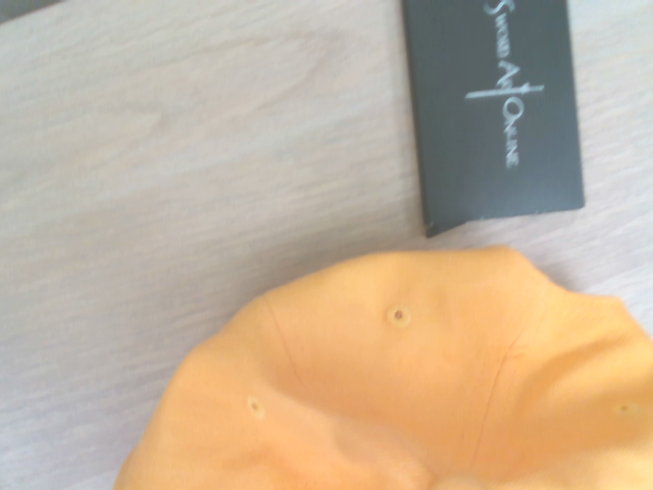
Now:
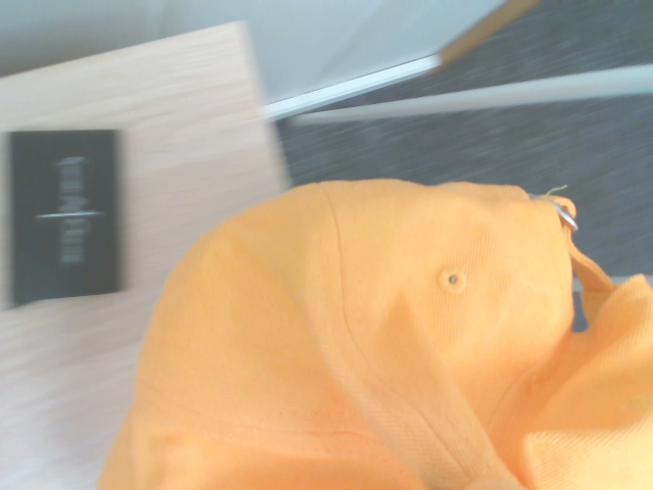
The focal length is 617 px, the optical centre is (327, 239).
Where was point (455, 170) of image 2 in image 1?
out of view
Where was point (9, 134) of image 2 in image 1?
out of view
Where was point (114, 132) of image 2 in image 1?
out of view
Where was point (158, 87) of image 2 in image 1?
out of view
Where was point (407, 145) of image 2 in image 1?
out of view
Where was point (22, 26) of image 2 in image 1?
out of view
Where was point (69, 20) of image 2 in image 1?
out of view
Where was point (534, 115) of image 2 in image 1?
out of view
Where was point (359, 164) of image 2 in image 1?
hidden
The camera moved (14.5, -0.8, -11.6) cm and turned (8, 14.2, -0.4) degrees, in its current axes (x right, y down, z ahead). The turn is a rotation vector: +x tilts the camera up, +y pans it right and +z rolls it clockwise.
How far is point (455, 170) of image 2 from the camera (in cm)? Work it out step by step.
In image 1: out of view, so can't triangulate
Depth ≈ 123.1 cm
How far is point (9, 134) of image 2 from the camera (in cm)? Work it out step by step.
In image 1: out of view, so can't triangulate
Depth ≈ 34.8 cm
